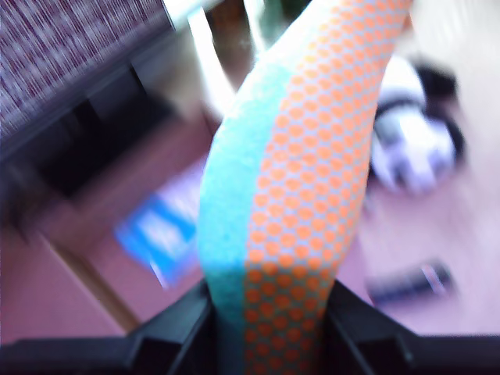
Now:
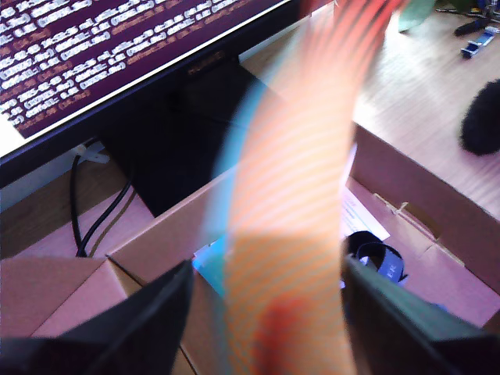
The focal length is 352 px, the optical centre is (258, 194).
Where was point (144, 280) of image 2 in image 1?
[86, 264]
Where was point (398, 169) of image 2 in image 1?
hidden
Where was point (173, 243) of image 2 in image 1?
[102, 230]
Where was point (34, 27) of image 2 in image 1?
out of view
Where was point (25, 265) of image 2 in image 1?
out of view
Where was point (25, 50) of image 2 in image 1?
out of view
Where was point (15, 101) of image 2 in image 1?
out of view
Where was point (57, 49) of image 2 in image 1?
out of view
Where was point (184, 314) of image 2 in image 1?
on the gripper
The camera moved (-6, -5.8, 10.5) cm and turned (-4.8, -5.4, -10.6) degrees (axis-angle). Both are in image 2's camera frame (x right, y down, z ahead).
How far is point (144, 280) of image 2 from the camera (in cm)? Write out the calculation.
Match in image 1: (86, 264)
Lens distortion: small
Corrected for the turn = (86, 264) rotated by (4.8, 5.4, 10.6) degrees = (120, 204)
Shift in y = 204 - 280 = -76 px
Pixels from centre = 204 - 194 = 10 px
Depth = (focal length * move down - pixels from centre * move ahead) / shift = (352 * (-5.8) - 10 * 10.5) / (-76) = (-2041.6 - 105) / (-76) = -2146.6 / (-76) = 28.2 cm
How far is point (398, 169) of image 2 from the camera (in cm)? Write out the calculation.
Match in image 1: hidden, so can't triangulate
Estimated depth: about 26.4 cm
